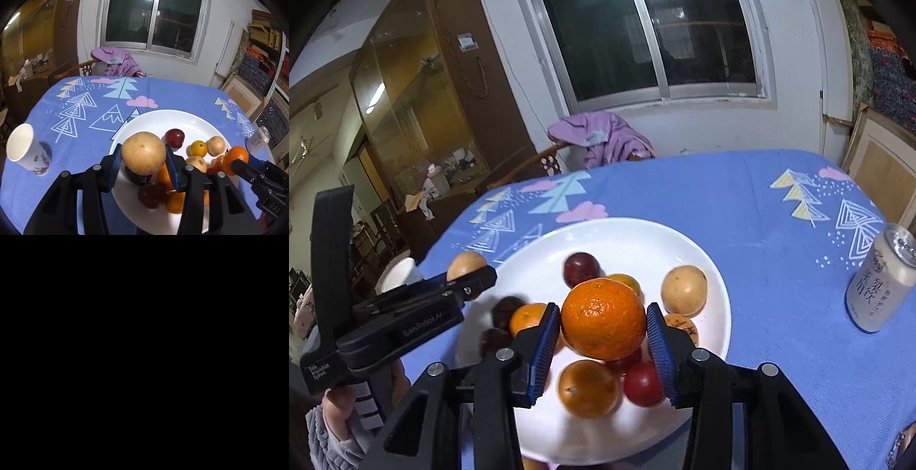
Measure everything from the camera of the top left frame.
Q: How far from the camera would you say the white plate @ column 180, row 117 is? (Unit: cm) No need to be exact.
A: 25 cm
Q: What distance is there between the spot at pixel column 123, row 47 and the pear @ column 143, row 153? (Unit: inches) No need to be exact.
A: 52 in
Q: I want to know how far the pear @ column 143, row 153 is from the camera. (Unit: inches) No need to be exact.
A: 4 in
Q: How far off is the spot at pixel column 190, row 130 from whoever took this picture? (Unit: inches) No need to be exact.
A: 10 in
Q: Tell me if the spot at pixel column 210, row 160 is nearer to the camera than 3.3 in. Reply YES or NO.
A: NO
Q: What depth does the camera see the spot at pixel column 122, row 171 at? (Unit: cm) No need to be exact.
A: 16 cm
